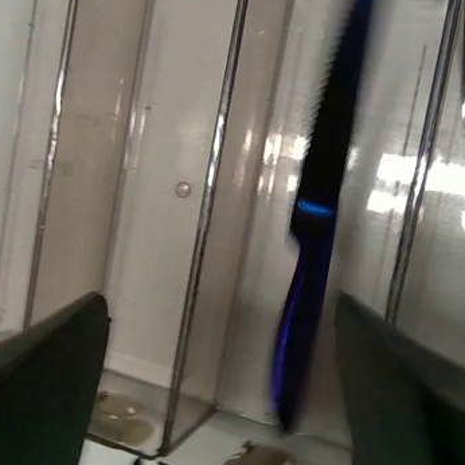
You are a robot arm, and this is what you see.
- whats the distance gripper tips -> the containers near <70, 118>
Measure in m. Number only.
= 0.141
